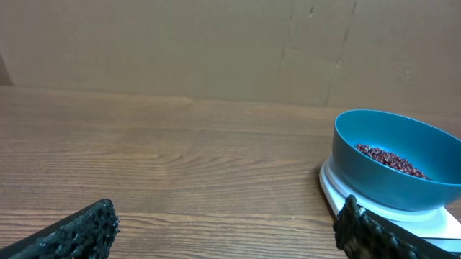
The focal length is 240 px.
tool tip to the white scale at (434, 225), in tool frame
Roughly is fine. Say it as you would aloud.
right: twenty-five centimetres, then down: sixteen centimetres, then forward: thirteen centimetres
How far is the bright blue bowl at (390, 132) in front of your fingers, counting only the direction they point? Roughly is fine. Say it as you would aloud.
twenty-six centimetres
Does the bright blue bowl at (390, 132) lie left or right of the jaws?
right
